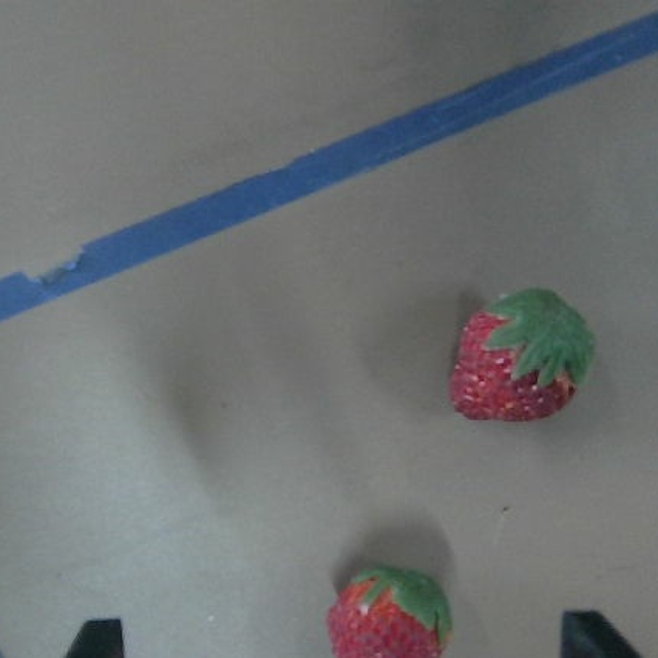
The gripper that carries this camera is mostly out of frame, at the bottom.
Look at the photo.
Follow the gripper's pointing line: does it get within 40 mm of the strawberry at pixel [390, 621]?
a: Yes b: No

a: Yes

